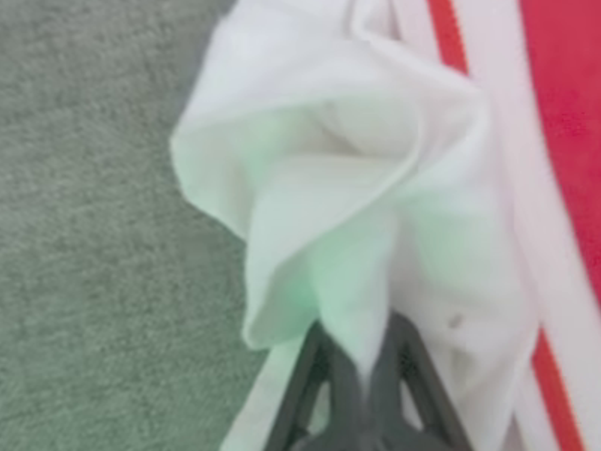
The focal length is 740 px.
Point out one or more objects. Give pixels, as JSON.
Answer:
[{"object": "garment", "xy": [342, 156]}]

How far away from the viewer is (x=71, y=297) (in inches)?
5.06

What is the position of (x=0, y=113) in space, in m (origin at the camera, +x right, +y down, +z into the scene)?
(-0.050, -0.019, 0.128)

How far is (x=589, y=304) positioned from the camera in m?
0.126

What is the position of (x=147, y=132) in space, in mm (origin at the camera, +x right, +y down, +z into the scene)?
(-26, -16, 128)

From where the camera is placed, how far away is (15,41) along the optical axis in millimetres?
128

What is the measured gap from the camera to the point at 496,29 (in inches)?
4.89

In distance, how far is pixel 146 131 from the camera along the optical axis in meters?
0.128

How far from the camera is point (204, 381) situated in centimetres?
13.0

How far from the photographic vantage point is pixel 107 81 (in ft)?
0.420

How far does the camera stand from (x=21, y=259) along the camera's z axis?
0.128 m
